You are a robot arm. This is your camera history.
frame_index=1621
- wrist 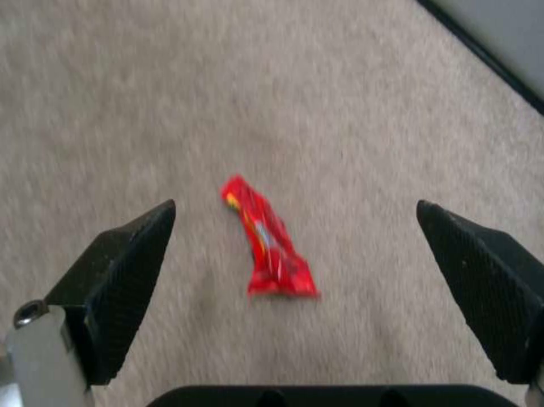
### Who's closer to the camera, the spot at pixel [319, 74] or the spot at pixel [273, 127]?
The spot at pixel [273, 127]

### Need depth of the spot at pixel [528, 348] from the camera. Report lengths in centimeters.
7.2 centimeters

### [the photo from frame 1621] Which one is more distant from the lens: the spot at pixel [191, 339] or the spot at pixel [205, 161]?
The spot at pixel [205, 161]

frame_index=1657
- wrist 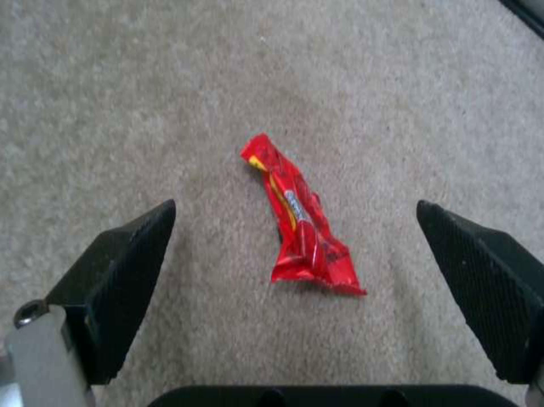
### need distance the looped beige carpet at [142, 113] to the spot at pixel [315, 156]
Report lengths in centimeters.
11.2 centimeters

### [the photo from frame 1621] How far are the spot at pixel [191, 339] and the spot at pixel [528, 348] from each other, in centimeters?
16.3 centimeters

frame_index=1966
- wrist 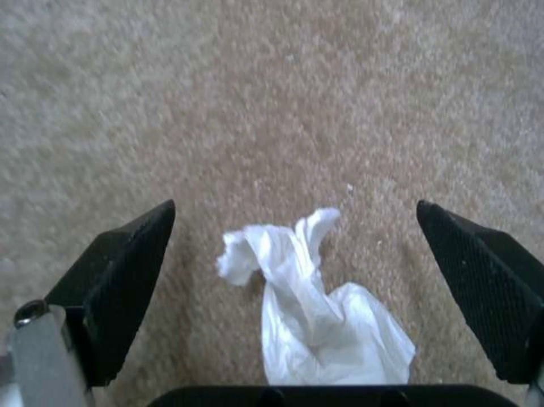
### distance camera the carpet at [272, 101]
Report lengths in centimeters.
17.6 centimeters

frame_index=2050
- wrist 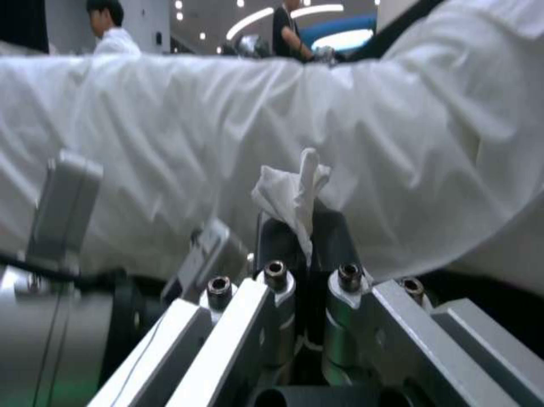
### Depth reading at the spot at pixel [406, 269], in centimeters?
31.1 centimeters

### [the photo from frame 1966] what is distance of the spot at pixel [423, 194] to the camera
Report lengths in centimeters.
17.2 centimeters

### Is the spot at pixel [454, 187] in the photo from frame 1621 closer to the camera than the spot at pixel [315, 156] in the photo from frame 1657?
No

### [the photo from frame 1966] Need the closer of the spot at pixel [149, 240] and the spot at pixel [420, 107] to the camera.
The spot at pixel [149, 240]

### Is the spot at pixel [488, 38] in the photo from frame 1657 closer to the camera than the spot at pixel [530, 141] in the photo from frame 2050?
No

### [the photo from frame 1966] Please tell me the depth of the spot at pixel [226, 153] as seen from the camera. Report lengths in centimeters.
15.9 centimeters

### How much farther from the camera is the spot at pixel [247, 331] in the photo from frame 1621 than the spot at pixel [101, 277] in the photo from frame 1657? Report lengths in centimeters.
11.3 centimeters

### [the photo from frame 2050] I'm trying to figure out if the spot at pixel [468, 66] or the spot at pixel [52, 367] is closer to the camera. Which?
The spot at pixel [52, 367]

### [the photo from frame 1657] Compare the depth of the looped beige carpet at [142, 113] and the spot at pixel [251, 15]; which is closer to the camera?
The looped beige carpet at [142, 113]

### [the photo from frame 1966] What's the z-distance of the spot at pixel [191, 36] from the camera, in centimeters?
18.2 centimeters

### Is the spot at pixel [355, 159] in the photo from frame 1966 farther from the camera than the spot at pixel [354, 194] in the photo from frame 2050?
No

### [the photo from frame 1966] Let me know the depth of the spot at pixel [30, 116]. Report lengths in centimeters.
14.5 centimeters

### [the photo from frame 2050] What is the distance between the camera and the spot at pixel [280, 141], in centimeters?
32.0 centimeters

